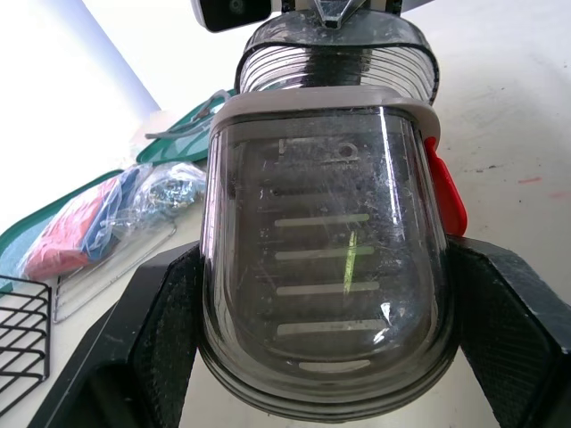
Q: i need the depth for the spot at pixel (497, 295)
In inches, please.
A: Roughly 2.7 in.
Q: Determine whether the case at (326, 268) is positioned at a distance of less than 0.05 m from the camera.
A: No.
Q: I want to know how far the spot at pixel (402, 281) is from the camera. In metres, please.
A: Roughly 0.078 m.
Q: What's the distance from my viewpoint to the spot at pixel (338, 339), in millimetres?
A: Roughly 74 mm.
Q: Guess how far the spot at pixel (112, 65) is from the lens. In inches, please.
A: Roughly 37.1 in.
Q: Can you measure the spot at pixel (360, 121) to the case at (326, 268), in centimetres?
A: Roughly 4.2 cm.
